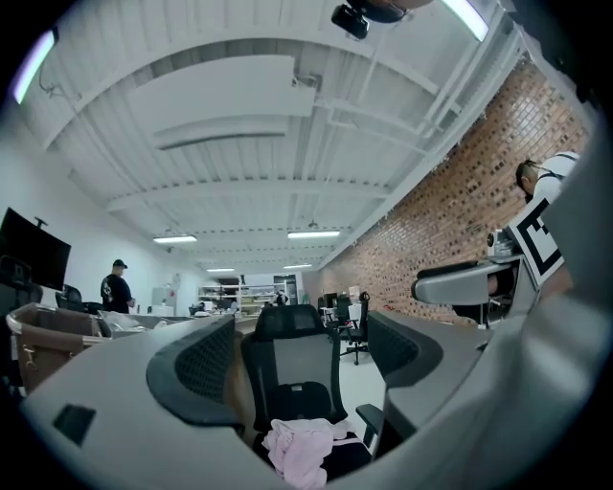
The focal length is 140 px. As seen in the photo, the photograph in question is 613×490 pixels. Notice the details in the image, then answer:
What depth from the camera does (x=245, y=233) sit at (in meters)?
3.62

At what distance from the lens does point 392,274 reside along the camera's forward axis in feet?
8.03

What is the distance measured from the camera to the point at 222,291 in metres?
4.74

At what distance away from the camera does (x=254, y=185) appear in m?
2.04

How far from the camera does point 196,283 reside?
454.1 cm

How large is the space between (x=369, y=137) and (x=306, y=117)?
0.87 metres

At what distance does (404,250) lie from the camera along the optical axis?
2155 millimetres

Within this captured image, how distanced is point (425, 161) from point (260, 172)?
2.47 meters

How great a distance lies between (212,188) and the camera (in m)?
1.92

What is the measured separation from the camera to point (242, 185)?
2008 mm

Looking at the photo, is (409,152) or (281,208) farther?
(281,208)

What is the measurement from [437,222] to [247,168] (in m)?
2.75

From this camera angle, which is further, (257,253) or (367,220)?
(257,253)

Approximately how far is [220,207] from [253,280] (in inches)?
127.60

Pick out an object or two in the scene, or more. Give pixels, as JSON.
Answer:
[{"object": "garment", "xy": [302, 450]}]

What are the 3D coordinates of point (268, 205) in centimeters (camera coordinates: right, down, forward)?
(-70.0, -72.6, 274.1)

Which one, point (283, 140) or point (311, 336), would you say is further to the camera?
point (283, 140)

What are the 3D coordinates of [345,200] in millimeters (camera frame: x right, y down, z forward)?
(837, -856, 2833)
